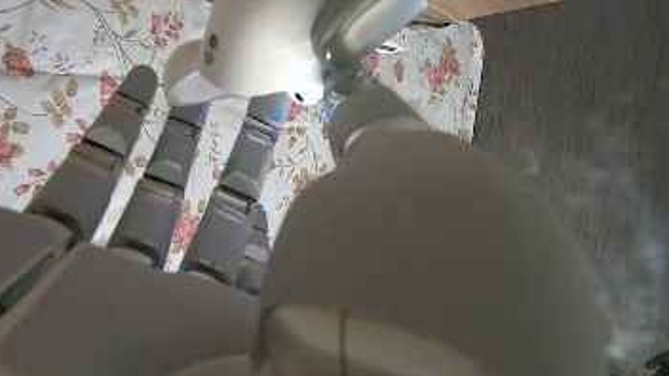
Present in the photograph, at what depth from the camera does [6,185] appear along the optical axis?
0.515 m

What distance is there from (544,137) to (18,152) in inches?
71.07

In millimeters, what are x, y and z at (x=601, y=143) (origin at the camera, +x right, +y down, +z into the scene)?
(906, -150, 1749)

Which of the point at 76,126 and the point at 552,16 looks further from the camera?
the point at 552,16

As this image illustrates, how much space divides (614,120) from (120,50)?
1692mm

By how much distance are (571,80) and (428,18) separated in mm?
1091

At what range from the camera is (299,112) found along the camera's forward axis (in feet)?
2.817

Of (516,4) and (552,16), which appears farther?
(552,16)

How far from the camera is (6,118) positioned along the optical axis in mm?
506

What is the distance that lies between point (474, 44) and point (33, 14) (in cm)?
102.8

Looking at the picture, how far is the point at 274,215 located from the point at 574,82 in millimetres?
1408

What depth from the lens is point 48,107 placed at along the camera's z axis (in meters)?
0.542

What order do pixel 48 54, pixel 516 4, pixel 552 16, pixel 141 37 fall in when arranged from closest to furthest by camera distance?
pixel 48 54 < pixel 141 37 < pixel 516 4 < pixel 552 16

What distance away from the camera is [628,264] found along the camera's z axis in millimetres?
1735

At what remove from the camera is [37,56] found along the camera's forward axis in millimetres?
525

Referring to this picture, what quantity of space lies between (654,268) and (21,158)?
1898mm

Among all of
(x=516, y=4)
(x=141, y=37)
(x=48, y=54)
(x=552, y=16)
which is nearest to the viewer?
(x=48, y=54)

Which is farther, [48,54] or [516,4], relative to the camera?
[516,4]

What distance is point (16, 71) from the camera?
50.9cm

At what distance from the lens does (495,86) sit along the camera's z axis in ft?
5.461

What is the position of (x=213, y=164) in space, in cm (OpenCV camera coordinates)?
(-22.0, -4.0, 73.6)

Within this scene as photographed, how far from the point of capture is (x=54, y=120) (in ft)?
1.806

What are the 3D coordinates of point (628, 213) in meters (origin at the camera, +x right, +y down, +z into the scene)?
(0.967, 0.077, 1.724)
